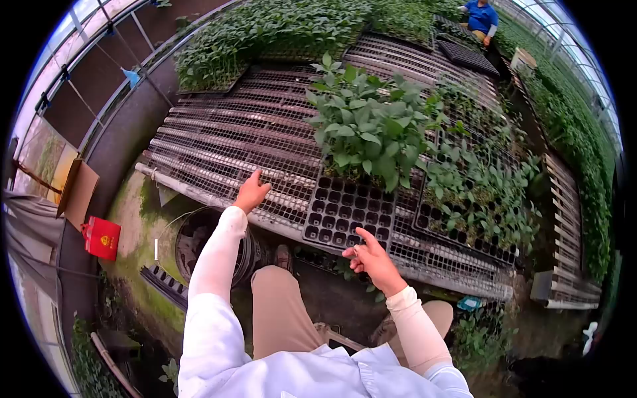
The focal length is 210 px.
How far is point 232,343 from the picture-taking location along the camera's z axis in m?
0.206

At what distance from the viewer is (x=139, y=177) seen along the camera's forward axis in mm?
1222

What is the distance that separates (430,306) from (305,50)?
1.342m

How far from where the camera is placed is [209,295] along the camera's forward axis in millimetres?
261

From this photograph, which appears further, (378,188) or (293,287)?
(378,188)

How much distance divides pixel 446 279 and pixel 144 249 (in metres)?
1.718

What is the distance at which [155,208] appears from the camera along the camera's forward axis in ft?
3.677

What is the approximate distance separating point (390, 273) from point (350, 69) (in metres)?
0.556

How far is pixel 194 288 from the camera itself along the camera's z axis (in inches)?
10.87

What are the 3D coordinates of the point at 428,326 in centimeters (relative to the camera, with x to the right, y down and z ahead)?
(22.3, 25.0, 31.4)

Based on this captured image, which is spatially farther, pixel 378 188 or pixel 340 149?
pixel 378 188

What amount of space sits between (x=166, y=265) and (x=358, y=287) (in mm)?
1154

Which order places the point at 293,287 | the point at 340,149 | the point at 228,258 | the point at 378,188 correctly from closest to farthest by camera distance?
the point at 228,258 → the point at 293,287 → the point at 340,149 → the point at 378,188

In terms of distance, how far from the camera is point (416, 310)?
33.2cm

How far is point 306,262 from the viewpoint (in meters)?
0.895

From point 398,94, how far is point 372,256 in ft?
1.682

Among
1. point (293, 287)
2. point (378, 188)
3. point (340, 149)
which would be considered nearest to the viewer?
point (293, 287)

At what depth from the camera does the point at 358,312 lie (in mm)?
831

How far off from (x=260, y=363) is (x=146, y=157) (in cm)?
133.4

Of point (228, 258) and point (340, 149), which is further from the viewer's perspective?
point (340, 149)

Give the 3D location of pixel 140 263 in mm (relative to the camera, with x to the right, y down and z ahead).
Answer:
(-1229, 411, 963)

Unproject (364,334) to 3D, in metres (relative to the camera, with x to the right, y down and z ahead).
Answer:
(0.208, 0.595, 0.770)

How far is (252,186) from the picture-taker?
0.496 meters
